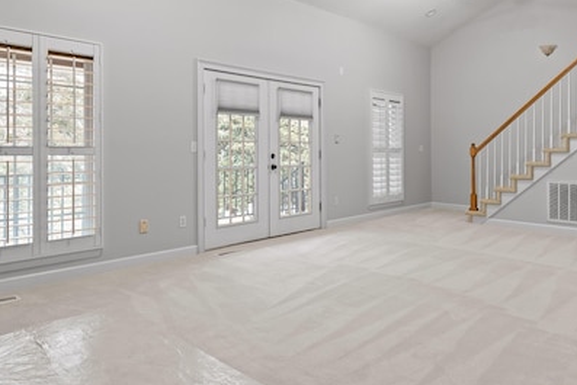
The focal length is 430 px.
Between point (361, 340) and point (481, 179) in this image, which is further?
point (481, 179)

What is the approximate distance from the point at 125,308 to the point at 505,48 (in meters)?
6.79

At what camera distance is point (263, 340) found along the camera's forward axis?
8.86 ft

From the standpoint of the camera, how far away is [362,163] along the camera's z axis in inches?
265

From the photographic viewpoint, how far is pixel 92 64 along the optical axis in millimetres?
4122

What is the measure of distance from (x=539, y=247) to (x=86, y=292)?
4630 millimetres

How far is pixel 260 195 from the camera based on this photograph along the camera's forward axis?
5491 mm

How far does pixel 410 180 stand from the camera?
7.59 m

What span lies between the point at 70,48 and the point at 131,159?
3.71 feet

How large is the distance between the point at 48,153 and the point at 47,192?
34cm

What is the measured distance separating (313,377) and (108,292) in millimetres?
2158

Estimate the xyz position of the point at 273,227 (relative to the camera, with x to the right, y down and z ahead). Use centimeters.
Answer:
(-16, 43, 567)

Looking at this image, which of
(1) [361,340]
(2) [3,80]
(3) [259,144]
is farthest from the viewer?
(3) [259,144]

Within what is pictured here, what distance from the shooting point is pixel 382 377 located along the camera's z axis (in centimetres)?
221

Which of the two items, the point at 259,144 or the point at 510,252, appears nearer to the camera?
the point at 510,252

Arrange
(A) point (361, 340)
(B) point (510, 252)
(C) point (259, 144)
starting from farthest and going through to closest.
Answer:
(C) point (259, 144), (B) point (510, 252), (A) point (361, 340)

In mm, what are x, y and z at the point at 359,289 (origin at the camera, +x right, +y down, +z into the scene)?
(591, 779, 3517)

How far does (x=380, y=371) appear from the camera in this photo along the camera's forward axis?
2263mm

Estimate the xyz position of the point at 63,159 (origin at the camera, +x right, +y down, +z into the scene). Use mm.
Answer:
(-1968, -315, 4051)

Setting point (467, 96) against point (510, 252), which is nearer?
point (510, 252)

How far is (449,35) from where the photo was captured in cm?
751

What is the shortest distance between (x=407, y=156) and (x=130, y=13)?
5002 millimetres

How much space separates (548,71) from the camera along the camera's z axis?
6.36 m
